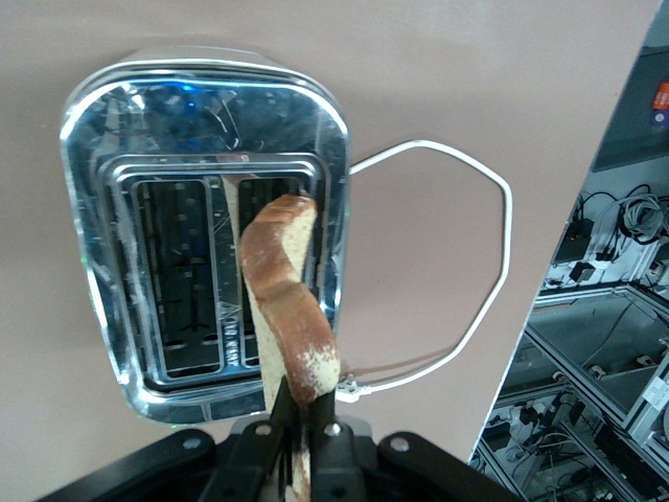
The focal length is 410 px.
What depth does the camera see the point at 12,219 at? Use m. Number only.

0.357

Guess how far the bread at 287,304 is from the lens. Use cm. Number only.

14.0

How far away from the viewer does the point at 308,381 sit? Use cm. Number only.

13.3

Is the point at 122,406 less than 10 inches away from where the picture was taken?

no

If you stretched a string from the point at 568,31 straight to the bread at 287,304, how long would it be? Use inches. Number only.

18.9

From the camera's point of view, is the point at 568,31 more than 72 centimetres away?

no

